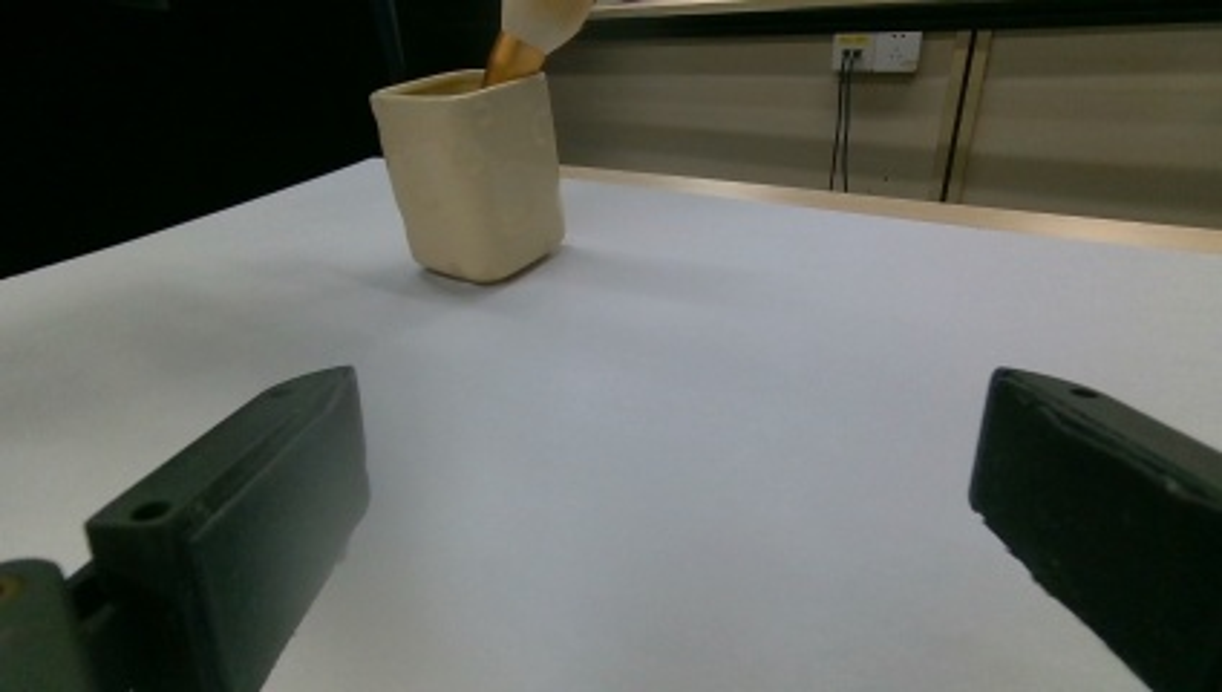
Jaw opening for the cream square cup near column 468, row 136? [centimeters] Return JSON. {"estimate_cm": 9.3}
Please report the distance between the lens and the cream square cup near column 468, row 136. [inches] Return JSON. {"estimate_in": 12.7}
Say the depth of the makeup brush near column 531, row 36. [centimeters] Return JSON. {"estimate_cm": 33.4}
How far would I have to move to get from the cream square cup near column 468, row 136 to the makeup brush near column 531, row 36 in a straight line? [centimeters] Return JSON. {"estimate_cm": 6.7}
